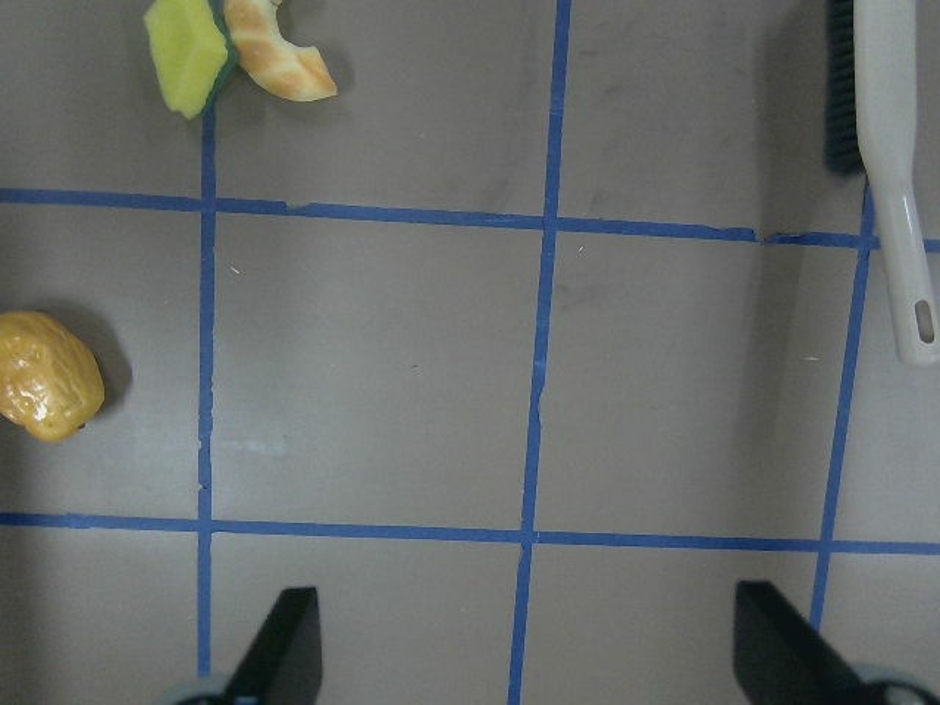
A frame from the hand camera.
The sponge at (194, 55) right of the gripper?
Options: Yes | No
No

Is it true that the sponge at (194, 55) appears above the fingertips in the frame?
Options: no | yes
yes

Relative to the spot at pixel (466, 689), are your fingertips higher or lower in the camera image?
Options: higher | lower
higher

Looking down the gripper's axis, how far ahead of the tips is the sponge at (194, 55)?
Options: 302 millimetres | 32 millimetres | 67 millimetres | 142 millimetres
302 millimetres

